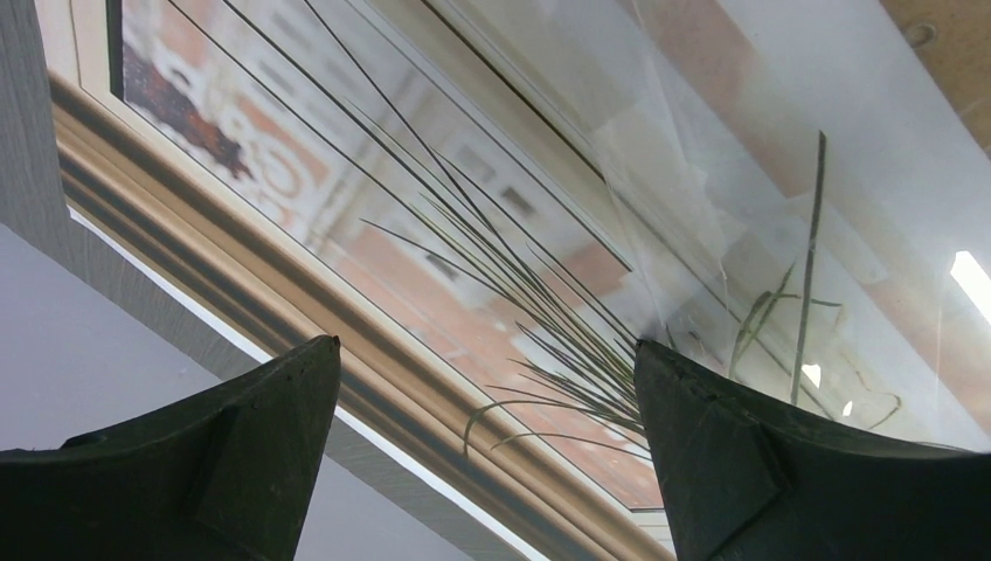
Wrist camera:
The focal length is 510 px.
For alignment with the pane seen at x=274, y=146, the direction of travel is left.
The camera is separated from the pane seen at x=274, y=146 by 15 centimeters.
